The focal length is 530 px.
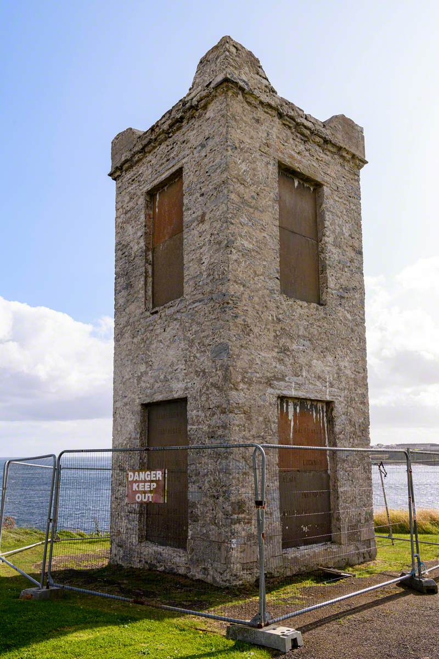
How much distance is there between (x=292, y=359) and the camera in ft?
30.5

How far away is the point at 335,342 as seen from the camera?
1025cm

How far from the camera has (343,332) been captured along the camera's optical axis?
10477mm

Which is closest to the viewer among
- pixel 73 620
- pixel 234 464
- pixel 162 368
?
pixel 73 620

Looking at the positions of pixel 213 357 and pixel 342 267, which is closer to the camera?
pixel 213 357

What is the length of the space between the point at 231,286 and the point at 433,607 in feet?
17.2

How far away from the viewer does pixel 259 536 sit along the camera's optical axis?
5.53m

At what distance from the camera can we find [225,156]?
8.98 metres

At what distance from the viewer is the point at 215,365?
8.50 meters

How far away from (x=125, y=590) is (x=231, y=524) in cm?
185

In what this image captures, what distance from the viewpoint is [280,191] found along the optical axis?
10086mm

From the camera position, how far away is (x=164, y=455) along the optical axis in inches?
372

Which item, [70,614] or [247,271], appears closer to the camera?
[70,614]

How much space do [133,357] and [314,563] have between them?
4.94 metres

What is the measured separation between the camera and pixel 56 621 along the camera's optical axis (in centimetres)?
608

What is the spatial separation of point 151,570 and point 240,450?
2870 mm

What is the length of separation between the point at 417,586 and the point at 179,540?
3.68m

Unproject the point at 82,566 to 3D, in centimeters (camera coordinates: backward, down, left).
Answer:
(-985, 438, 253)

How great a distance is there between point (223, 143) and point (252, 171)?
0.71 meters

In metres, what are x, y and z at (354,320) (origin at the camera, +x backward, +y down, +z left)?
(-10.80, -0.18, -2.73)

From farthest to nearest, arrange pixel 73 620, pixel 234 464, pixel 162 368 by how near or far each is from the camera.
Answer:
pixel 162 368 → pixel 234 464 → pixel 73 620

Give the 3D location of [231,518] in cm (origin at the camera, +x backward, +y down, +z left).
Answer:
(-779, 276, -17)

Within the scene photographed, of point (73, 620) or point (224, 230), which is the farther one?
point (224, 230)
